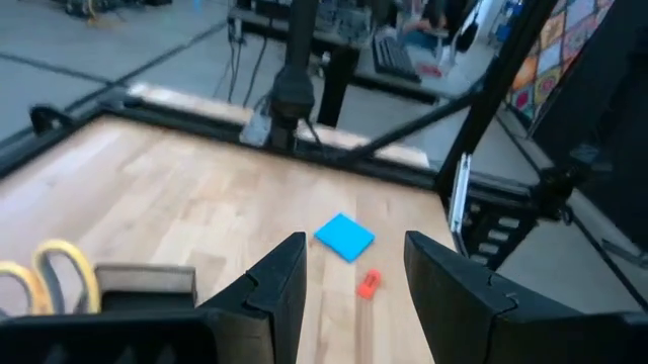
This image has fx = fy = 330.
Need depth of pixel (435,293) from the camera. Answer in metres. Its depth is about 0.081 metres.
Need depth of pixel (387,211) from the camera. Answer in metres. Its depth is about 0.624 metres.
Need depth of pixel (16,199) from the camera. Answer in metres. Its depth is about 0.454 metres.
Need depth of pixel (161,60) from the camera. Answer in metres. Its depth is about 3.005 metres.
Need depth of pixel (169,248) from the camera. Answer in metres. Its depth is about 0.451 metres.
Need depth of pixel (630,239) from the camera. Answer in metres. Its depth is about 2.279 metres.
